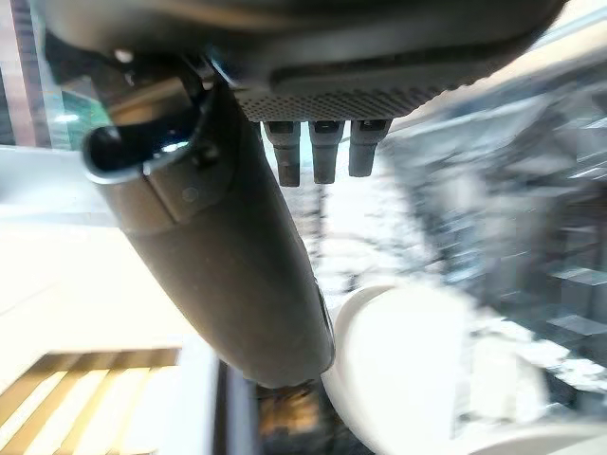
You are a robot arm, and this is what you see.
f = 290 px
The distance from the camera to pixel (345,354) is 33.0 cm.
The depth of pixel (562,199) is 24.4 cm.
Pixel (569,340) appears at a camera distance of 24.7 cm.
